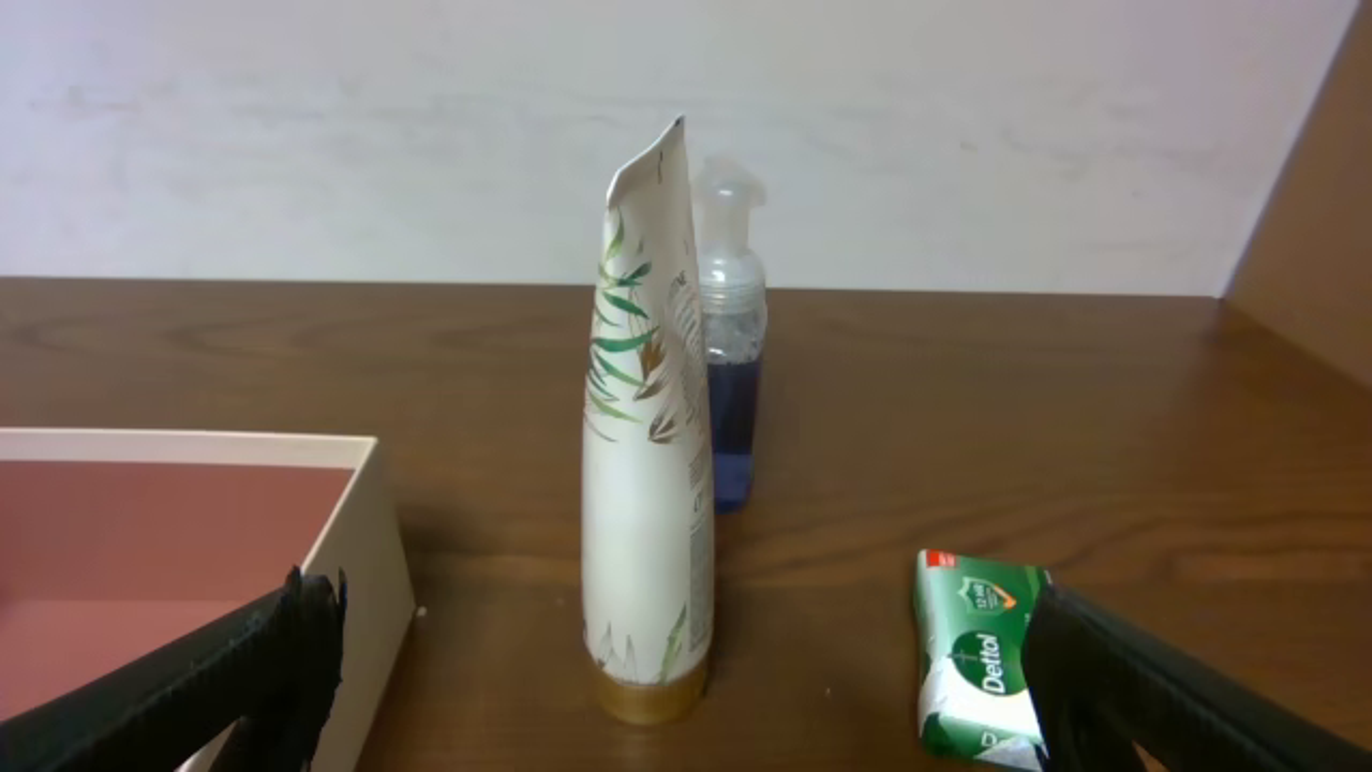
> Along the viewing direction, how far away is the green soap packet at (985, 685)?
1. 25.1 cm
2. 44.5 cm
1
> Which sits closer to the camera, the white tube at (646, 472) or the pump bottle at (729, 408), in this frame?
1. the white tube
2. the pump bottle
1
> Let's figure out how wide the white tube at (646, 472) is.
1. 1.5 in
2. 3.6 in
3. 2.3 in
1
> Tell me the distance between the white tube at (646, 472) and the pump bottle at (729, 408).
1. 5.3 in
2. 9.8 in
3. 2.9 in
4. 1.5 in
1
